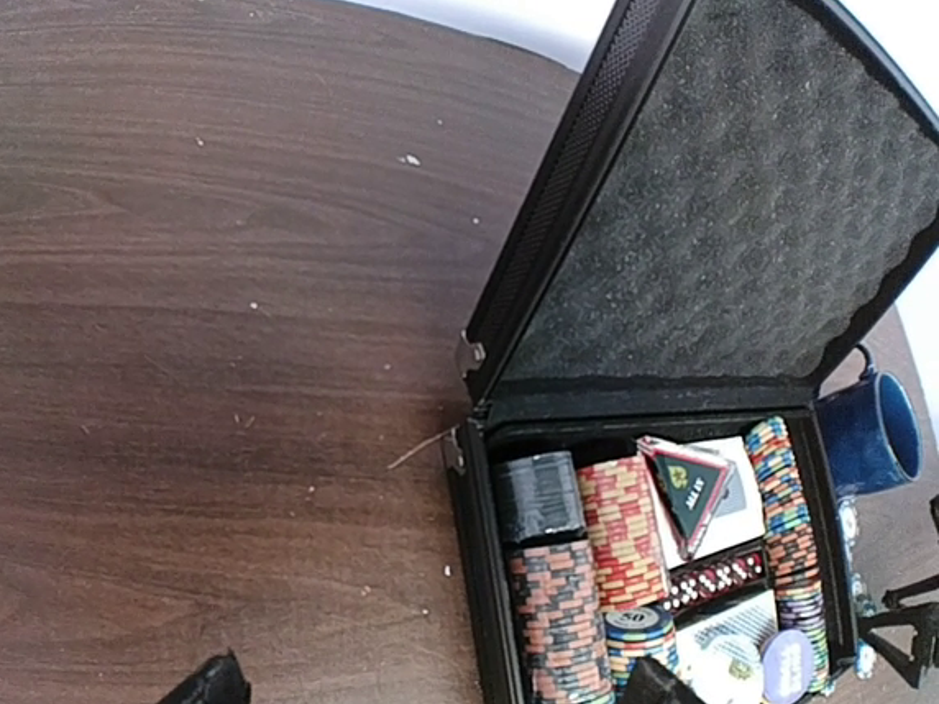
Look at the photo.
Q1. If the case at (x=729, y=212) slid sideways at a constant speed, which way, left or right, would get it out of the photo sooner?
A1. Right.

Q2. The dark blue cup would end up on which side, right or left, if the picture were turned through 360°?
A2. Right.

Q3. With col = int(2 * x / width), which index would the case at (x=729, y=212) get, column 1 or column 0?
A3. Column 1.

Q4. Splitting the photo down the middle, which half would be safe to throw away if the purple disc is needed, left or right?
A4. Left.

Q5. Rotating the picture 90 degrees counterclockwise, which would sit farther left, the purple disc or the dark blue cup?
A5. The dark blue cup.

